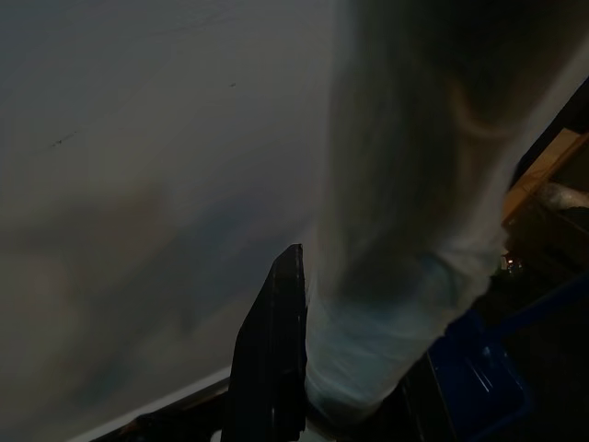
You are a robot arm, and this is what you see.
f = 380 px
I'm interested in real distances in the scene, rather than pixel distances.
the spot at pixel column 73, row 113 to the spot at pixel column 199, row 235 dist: 14.0 centimeters
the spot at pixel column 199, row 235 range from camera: 32.2 centimeters
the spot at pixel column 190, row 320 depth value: 41.5 centimeters
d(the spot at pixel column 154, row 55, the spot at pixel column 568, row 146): 93.9 centimeters
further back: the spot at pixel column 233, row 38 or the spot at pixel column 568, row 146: The spot at pixel column 568, row 146
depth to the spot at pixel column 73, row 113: 20.9 centimeters
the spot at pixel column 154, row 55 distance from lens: 20.8 centimeters
